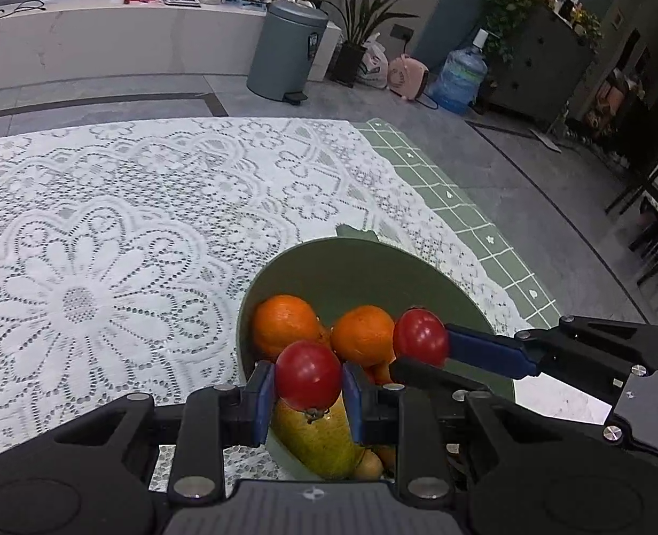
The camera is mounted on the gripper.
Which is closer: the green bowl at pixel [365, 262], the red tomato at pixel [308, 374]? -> the red tomato
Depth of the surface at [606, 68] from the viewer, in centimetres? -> 338.4cm
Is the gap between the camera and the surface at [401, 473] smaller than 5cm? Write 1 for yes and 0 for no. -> 0
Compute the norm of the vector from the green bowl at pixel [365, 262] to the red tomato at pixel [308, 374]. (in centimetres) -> 18.0cm
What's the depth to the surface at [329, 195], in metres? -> 0.479m
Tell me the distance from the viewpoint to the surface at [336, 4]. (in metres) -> 1.754m
